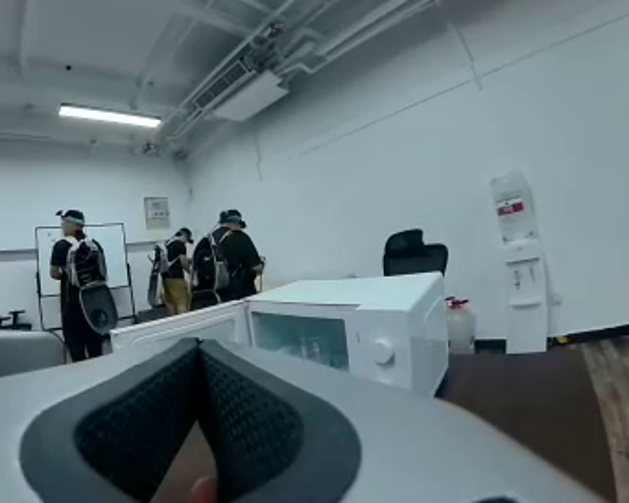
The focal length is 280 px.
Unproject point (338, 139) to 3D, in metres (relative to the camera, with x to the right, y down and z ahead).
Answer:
(0.301, -1.167, 2.921)

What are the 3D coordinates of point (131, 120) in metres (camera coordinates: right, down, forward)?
(-1.978, -1.491, 2.451)

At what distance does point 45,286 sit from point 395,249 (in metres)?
3.702

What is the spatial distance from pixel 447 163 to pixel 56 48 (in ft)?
12.970

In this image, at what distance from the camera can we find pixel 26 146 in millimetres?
2295

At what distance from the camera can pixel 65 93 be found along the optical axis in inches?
74.41

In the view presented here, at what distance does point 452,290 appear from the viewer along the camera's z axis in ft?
8.265

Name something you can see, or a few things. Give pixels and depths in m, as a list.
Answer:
- microwave (356, 321): 0.543 m

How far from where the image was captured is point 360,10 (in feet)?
7.167

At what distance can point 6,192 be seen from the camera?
6.929 ft

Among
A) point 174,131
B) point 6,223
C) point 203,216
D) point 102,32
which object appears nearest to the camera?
point 102,32

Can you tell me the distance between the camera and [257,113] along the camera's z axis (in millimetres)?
3478

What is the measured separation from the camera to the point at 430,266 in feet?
5.886

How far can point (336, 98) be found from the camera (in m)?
2.852

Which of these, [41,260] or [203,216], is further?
[203,216]

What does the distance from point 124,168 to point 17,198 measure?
5.760ft

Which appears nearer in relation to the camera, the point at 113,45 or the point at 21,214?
the point at 113,45

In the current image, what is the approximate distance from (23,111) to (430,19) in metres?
4.781
